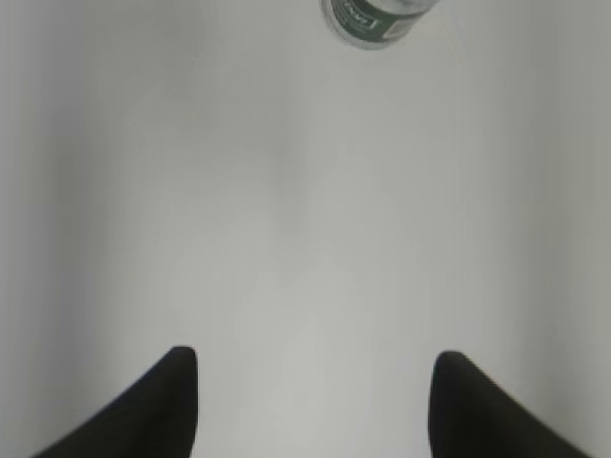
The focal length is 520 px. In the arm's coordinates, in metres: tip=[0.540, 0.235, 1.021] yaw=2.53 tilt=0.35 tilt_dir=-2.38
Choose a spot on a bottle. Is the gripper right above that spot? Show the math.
Bottle: at (370, 23)
Spot straight below the gripper: (291, 273)
Offset right in the image ≈ 0.044 m
Offset up in the image ≈ 0.153 m
Image right, in the arm's axes = (cos(yaw), sin(yaw)) = (cos(2.53), sin(2.53)) = (-0.819, 0.574)
Image up, in the arm's axes = (-sin(yaw), cos(yaw)) = (-0.574, -0.819)
Move = offset right · image right + offset up · image up = 0.044 · (-0.819, 0.574) + 0.153 · (-0.574, -0.819) = (-0.124, -0.100) m
New position = tip + move = (0.540, 0.235) + (-0.124, -0.100) = (0.416, 0.135) m
Distance to move = √((-0.124)² + (-0.100)²) = 0.159 m
Lined up (within 0.02 m)? 0.159 ≥ 0.02, so no
